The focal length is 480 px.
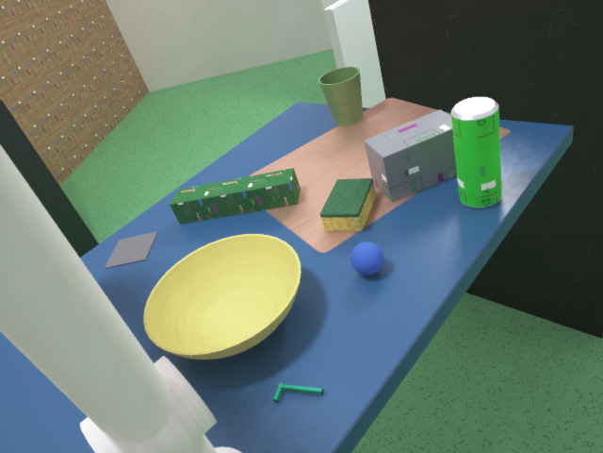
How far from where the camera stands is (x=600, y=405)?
1.222m

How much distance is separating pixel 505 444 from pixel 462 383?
0.199 meters

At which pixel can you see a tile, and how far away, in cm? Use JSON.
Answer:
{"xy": [132, 250], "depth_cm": 77.2}

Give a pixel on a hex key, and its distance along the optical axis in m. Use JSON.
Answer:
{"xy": [295, 389], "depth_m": 0.477}

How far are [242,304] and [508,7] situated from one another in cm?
84.4

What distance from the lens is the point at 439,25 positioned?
3.667 feet

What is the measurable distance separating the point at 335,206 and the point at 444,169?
16.6cm

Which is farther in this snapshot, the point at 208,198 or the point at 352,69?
the point at 352,69

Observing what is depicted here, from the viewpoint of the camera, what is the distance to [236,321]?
577 millimetres

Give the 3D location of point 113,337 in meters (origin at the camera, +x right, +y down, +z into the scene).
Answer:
(-0.098, 0.058, 0.250)

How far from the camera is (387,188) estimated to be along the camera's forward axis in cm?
67.7

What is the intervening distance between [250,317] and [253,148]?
46.2cm

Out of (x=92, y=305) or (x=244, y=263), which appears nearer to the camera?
(x=92, y=305)

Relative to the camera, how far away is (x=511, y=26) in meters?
1.015

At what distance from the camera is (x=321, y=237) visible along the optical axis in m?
0.668

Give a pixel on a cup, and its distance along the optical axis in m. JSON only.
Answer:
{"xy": [343, 94], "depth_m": 0.874}

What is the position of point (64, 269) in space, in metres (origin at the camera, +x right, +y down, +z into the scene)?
(-0.106, 0.019, 0.215)

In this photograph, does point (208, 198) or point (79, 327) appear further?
point (208, 198)

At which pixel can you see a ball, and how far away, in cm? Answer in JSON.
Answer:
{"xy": [366, 258], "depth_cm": 55.8}

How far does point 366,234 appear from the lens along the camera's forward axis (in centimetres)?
64.6

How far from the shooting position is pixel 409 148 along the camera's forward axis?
64.9 centimetres
